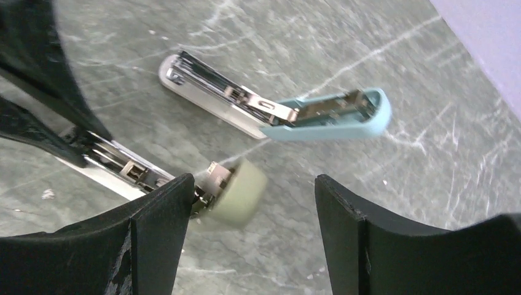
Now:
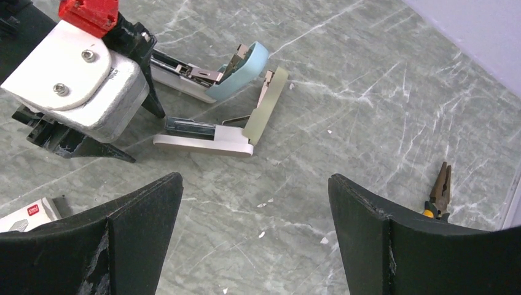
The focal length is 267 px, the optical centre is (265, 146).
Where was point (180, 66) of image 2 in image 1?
[231, 88]
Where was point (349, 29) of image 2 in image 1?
[406, 59]
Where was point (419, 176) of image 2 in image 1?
hidden
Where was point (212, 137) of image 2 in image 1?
moved
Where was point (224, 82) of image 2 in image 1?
[306, 128]
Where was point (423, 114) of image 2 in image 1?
[469, 165]
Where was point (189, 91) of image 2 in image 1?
[234, 122]
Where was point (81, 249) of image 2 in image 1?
on the gripper
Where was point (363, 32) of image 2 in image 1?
[419, 65]
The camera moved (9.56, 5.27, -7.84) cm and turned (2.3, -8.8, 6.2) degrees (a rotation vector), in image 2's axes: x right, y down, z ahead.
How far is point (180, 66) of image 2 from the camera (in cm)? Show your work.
In image 1: (231, 88)
Lens distortion: small
With the camera's turn undone = (231, 88) rotated by (-2.3, 8.8, -6.2) degrees = (267, 101)
Shift in x = 267 − 180 = 87 px
Pixels from centre = 267 − 265 = 2 px
Depth = (focal length × move right − pixels from centre × move ahead) ÷ shift = (267 × 9.56 − 2 × (-7.84)) ÷ 87 = (2552.52 − (-15.68)) ÷ 87 = 2568.2 ÷ 87 = 29.5 cm
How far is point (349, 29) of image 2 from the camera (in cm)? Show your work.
In image 1: (406, 59)
Lens distortion: small
With the camera's turn undone = (406, 59) rotated by (-2.3, 8.8, -6.2) degrees = (450, 45)
Shift in x = 450 − 349 = 101 px
Pixels from centre = 450 − 265 = 185 px
Depth = (focal length × move right − pixels from centre × move ahead) ÷ shift = (267 × 9.56 − 185 × (-7.84)) ÷ 101 = (2552.52 − (-1450.4)) ÷ 101 = 4002.92 ÷ 101 = 39.6 cm
